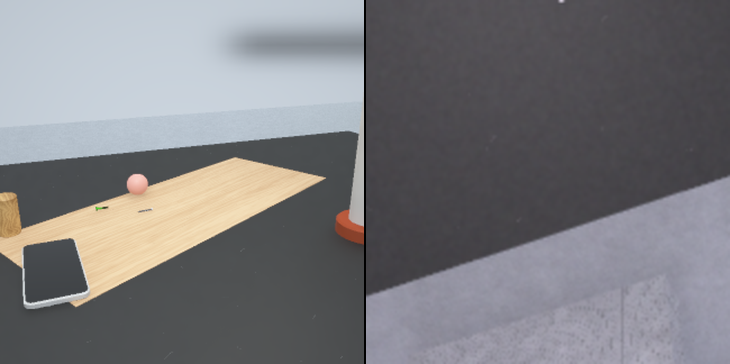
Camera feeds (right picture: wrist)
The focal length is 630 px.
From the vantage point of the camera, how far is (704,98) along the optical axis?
0.378 metres

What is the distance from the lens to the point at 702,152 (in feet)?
1.305

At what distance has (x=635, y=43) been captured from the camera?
14.40 inches

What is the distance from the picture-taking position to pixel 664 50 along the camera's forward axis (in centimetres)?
36.6

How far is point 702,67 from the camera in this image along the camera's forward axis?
0.368 metres
